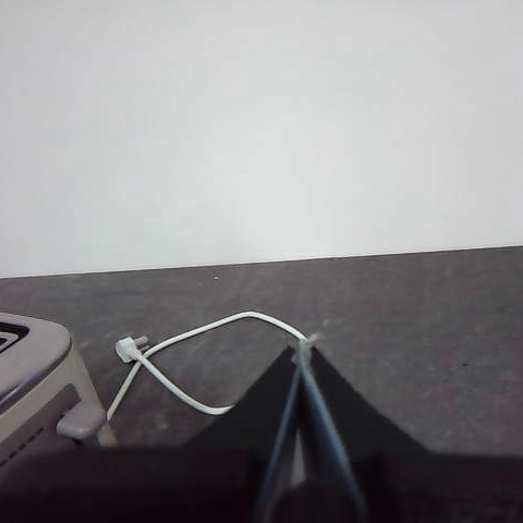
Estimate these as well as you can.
(1) Is the toaster at (7, 382) still farther away than 30 centimeters along the line the tool tip is pointing? Return a boolean.
Solution: False
(2) To line the hand up with the toaster at (7, 382), how far left or right, and how far up or down in centimetres?
Solution: 20 centimeters to the left, 13 centimeters down
